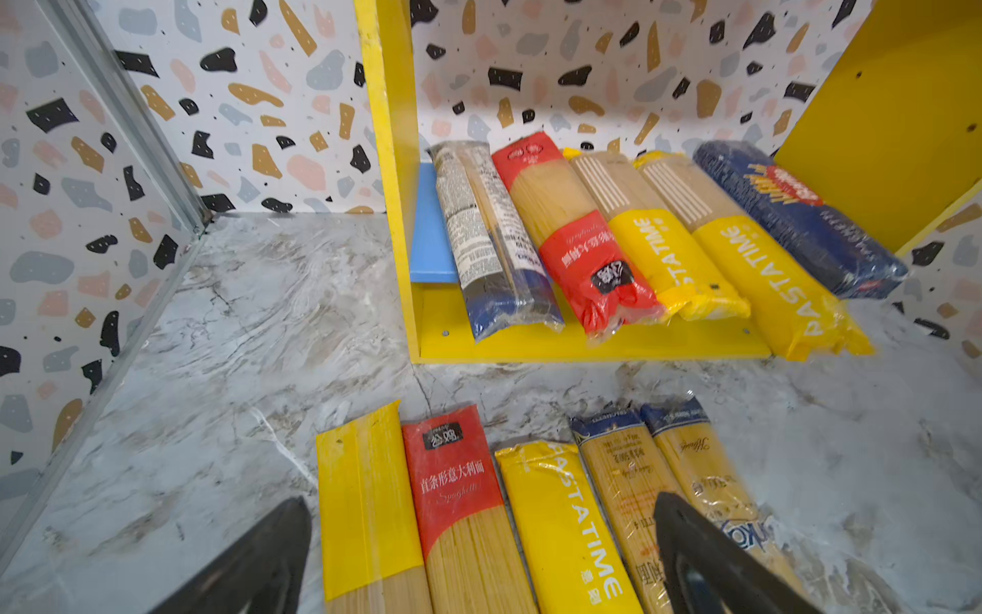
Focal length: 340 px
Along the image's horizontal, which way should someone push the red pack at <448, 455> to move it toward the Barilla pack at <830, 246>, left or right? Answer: Right.
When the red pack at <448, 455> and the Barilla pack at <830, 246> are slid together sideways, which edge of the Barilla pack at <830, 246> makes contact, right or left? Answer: Left.
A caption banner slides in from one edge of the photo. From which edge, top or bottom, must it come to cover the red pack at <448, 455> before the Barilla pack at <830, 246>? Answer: Bottom.
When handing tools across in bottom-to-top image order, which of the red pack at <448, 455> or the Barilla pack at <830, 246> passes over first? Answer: The red pack.
